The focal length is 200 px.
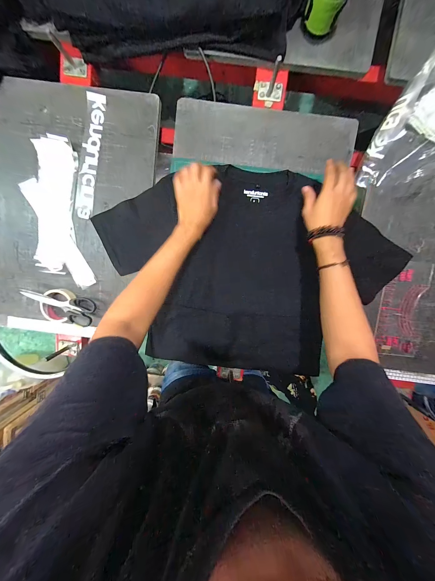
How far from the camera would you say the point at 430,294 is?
541 millimetres

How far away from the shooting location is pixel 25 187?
525 millimetres

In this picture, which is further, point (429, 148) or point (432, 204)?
point (432, 204)

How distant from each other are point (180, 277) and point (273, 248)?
262 mm

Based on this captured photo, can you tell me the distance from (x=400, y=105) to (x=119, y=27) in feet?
2.21

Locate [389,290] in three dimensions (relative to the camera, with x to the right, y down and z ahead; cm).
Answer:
(45.8, -0.1, 53.2)

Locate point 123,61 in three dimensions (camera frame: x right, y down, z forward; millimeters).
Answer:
(-240, -582, 511)

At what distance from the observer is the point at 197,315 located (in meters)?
0.56

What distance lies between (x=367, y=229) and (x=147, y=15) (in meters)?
0.72

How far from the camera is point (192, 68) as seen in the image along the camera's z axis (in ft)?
1.69

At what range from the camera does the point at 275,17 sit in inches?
16.94

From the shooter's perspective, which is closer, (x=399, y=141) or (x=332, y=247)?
(x=332, y=247)

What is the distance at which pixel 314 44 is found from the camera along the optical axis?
486mm

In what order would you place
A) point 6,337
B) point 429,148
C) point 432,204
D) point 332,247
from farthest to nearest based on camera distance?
point 6,337
point 432,204
point 429,148
point 332,247

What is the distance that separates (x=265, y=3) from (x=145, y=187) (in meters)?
0.45

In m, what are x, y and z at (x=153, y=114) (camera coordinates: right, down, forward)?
(-0.161, -0.441, 0.504)

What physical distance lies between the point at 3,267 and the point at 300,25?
3.205ft

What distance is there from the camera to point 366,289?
1.773 ft

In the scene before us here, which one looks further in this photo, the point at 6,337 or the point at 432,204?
the point at 6,337

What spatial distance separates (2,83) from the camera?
510 mm

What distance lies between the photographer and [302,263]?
54.2 centimetres

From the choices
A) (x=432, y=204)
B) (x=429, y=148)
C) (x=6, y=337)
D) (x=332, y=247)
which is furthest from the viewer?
(x=6, y=337)

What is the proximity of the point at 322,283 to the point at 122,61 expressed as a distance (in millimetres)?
741
